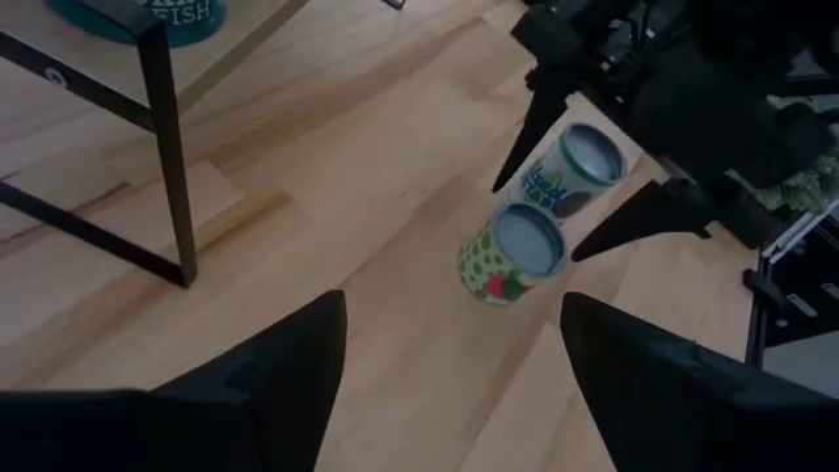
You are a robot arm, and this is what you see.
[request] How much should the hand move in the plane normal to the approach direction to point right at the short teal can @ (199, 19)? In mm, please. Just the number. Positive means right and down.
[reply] (-95, -80)
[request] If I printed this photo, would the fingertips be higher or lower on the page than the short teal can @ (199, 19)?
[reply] lower
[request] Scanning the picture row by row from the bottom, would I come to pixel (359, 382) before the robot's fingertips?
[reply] yes
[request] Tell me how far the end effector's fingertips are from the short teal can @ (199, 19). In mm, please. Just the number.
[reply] 148
